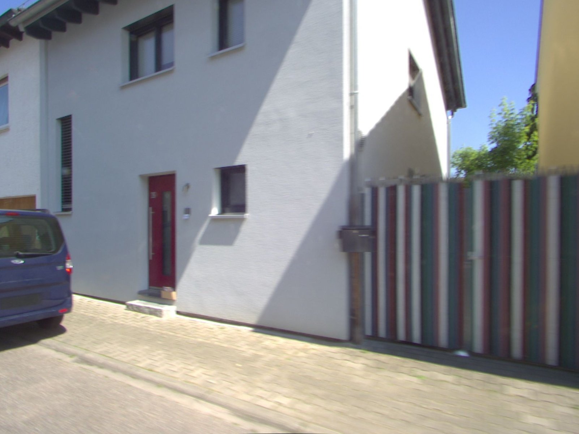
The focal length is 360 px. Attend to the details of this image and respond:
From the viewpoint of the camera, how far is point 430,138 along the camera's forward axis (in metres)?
9.77

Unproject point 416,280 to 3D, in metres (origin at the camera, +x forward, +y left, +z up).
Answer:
(4.31, -1.54, -0.74)

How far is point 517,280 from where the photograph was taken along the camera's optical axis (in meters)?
3.75

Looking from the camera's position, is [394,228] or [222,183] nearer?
[394,228]

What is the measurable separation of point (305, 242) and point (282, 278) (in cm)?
61

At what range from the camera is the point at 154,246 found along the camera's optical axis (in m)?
6.68

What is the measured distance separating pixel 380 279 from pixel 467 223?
3.92 ft

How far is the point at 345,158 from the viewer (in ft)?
14.9

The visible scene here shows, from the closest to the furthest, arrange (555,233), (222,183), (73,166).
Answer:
(555,233)
(222,183)
(73,166)

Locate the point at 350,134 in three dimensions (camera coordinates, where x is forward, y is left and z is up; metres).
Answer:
(4.59, -0.78, 1.02)

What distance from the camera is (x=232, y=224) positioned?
546 cm

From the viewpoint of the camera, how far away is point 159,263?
21.7 ft

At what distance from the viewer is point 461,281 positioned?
408cm

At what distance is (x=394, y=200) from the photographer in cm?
447

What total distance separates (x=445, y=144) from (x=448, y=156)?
2.53 ft

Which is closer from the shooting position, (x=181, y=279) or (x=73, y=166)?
(x=181, y=279)

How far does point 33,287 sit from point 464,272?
5.30 m

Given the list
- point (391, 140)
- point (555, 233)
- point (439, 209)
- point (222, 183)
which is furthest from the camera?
point (391, 140)

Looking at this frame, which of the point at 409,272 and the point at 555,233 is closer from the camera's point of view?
the point at 555,233

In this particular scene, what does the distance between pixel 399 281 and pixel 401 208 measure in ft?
2.84

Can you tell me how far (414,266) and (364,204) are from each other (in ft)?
3.16

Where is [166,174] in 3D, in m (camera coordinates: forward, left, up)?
(6.55, 2.28, 0.75)

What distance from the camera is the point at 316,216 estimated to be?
4732 mm
